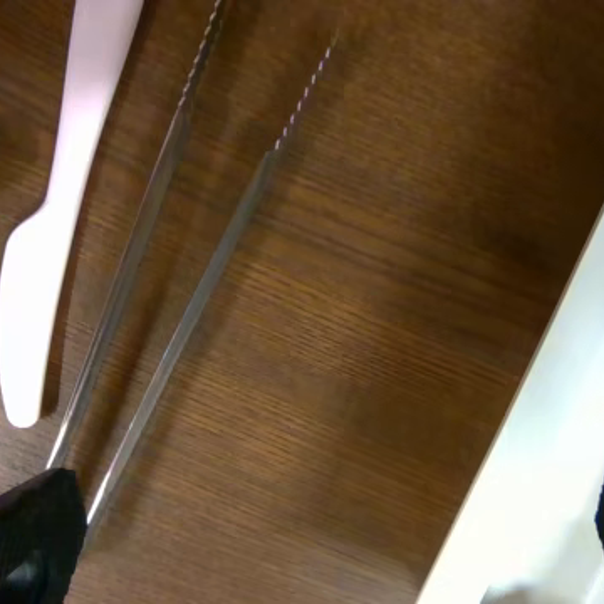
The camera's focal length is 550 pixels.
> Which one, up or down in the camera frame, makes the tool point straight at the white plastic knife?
Head up to aim at the white plastic knife.
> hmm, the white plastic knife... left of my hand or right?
My answer: left.
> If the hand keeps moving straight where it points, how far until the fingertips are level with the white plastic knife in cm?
Around 14.0 cm forward.
